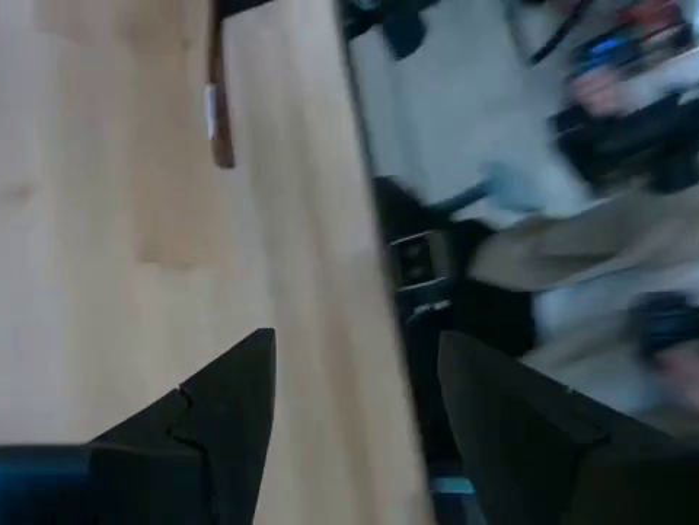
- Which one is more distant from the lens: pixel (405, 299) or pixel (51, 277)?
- pixel (405, 299)
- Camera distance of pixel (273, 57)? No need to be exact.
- 374 millimeters
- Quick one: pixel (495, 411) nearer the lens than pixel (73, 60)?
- yes
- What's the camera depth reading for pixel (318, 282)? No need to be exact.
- 351 millimeters
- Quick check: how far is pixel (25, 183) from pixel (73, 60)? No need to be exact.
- 78 millimeters
